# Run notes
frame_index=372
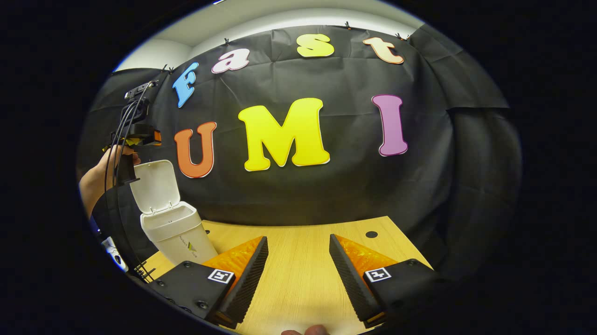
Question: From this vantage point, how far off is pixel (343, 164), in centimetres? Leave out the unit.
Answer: 59.2

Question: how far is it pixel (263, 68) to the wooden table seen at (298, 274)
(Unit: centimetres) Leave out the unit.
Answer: 100.2

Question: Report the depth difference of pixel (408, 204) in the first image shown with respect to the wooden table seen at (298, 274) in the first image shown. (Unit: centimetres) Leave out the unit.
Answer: 23.9

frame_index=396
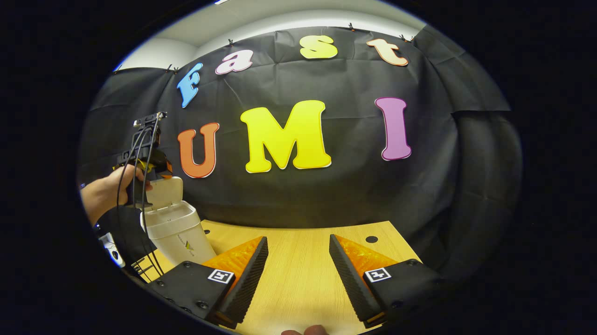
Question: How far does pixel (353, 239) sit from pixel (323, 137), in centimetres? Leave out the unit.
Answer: 51.7

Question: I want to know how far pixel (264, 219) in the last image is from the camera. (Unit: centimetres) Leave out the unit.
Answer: 70.8

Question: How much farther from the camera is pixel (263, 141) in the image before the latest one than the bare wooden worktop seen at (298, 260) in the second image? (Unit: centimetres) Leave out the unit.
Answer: 13.6

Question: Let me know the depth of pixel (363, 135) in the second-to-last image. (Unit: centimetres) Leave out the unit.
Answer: 55.5

